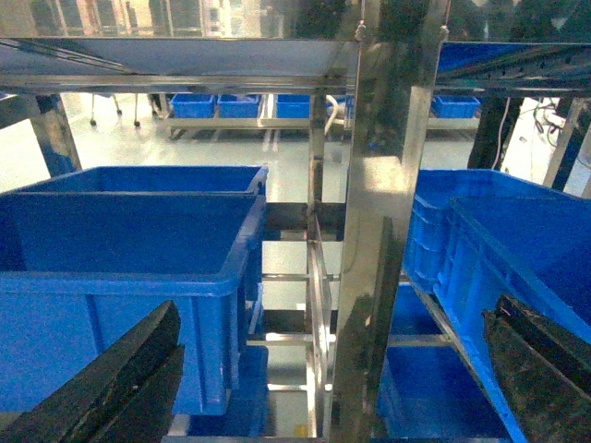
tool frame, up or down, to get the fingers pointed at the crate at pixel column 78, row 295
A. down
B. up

A.

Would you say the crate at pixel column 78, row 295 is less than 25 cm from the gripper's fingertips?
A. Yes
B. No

B.

